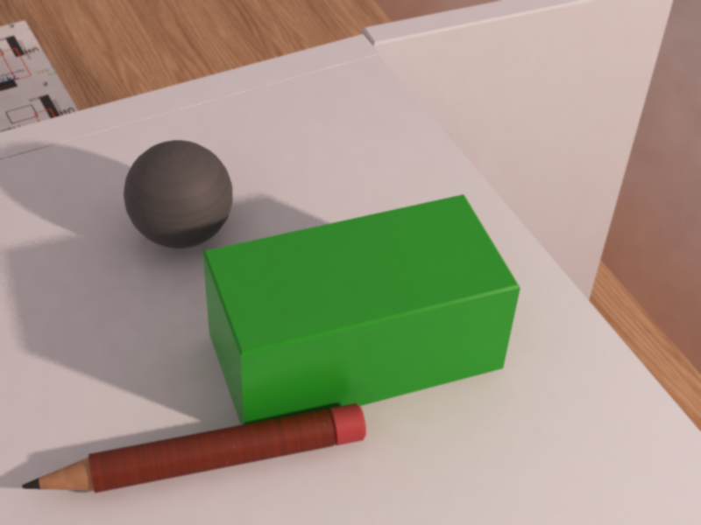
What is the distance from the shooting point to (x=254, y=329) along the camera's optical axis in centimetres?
35.2

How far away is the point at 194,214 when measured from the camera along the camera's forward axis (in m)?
0.409

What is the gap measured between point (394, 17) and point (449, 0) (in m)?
0.160

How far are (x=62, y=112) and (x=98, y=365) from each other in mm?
319

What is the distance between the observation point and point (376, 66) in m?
0.517

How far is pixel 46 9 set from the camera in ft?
4.128

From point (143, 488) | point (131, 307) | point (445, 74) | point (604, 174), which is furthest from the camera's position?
point (604, 174)

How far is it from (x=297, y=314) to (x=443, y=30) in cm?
22.8

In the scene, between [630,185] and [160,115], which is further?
[630,185]

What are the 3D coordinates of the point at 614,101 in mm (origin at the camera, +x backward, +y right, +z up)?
(-619, 141, 86)

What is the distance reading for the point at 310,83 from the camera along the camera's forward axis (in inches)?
19.93

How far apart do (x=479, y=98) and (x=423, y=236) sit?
0.213m

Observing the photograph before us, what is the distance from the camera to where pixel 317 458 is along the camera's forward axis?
0.372m

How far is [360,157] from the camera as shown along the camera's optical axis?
0.474 metres

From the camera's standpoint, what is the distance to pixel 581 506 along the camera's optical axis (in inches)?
14.32

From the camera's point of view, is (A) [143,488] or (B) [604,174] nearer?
(A) [143,488]

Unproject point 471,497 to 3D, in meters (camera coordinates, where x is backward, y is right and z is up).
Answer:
(-0.364, 0.038, -0.074)
